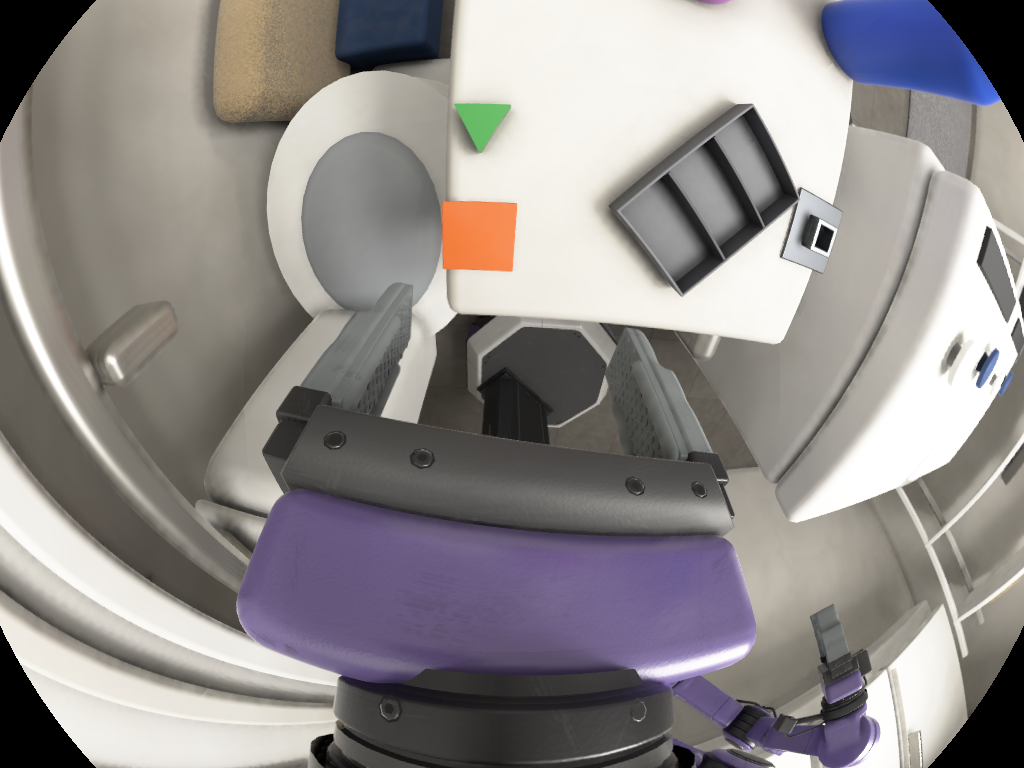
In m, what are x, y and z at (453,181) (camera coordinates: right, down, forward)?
(-0.046, -0.159, 0.233)

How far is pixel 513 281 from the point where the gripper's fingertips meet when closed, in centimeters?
15.1

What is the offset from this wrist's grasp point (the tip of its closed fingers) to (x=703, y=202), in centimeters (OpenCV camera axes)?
(16.2, -13.1, 8.0)

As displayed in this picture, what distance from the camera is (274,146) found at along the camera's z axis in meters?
0.56

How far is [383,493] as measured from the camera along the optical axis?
0.05 meters

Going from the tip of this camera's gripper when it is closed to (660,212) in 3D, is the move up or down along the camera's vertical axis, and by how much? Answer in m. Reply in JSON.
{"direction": "up", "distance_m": 0.119}

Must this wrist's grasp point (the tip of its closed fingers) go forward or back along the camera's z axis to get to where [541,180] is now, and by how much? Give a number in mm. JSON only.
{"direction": "forward", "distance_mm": 81}

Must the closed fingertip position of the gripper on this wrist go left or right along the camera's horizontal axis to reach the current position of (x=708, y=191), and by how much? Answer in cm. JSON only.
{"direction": "right", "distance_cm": 16.5}

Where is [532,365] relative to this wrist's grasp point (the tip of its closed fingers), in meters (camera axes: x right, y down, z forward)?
(0.061, -0.033, 0.897)

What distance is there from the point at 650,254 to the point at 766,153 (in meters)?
0.16

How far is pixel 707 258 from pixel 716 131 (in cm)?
11.8

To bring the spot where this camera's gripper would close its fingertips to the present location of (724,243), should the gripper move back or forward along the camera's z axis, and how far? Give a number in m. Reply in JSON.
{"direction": "forward", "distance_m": 0.101}

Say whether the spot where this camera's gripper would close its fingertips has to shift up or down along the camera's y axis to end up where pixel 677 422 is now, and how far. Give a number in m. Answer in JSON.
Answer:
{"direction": "down", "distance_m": 0.036}

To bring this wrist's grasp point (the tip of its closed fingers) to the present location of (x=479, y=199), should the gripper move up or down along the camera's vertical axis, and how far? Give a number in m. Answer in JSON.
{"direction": "up", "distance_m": 0.122}

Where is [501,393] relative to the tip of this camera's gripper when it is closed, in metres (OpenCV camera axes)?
(-0.033, 0.052, 0.846)

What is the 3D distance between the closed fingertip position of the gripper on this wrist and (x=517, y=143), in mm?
169

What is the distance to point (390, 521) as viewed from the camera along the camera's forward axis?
0.163ft

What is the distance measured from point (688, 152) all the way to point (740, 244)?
96 millimetres

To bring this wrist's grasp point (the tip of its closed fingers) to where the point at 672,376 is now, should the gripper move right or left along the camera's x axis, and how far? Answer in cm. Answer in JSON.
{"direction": "right", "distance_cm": 6.0}

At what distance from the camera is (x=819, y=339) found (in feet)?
1.38
